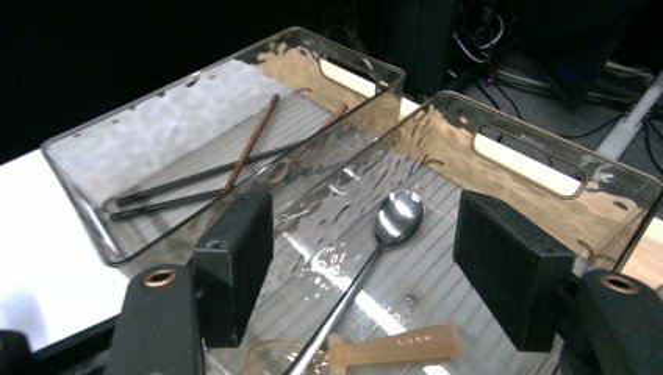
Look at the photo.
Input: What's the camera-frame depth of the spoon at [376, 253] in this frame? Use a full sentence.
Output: From where the picture was taken, the spoon at [376, 253] is about 25.9 centimeters away.
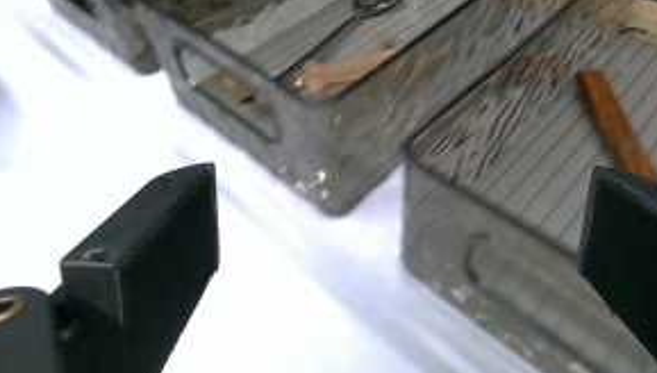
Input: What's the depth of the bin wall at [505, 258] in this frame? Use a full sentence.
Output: From where the picture was taken, the bin wall at [505, 258] is about 16.2 centimeters away.
